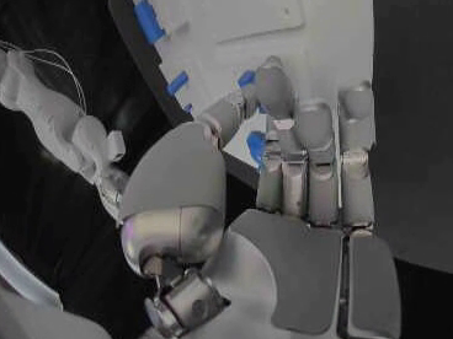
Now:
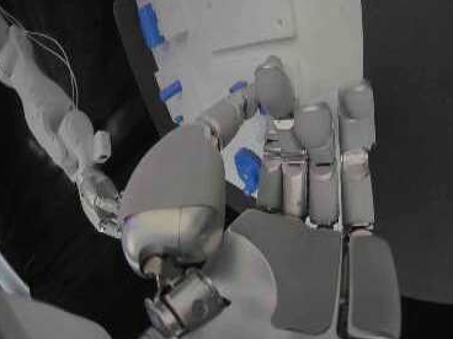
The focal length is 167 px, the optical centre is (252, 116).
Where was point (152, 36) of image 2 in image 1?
[151, 30]
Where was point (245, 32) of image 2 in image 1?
[250, 22]
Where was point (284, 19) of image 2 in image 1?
[291, 7]
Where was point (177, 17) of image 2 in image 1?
[177, 10]
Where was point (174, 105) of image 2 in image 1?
[182, 94]
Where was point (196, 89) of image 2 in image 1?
[203, 78]
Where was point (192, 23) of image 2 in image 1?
[193, 15]
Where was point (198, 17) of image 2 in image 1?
[199, 9]
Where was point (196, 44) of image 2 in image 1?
[199, 35]
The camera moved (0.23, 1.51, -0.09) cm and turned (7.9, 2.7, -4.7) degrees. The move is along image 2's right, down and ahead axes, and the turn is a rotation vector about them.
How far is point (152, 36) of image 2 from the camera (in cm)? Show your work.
Match in image 1: (151, 30)
Lens distortion: too large to triangulate
Estimated depth ≈ 23.7 cm
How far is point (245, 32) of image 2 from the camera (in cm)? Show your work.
Match in image 1: (250, 22)
Lens distortion: too large to triangulate
Estimated depth ≈ 14.4 cm
